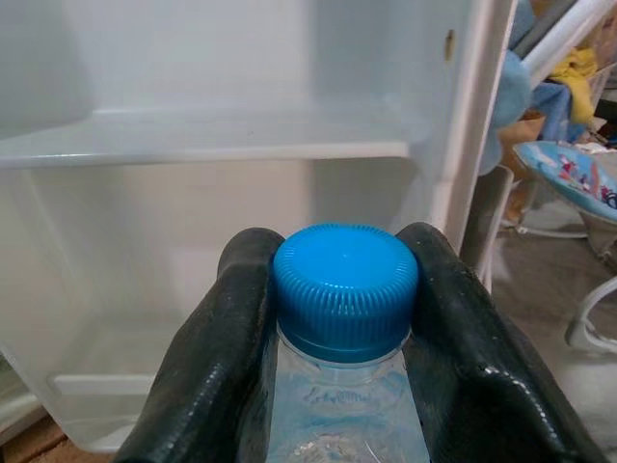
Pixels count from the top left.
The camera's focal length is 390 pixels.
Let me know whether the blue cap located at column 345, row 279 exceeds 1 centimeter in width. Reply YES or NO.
YES
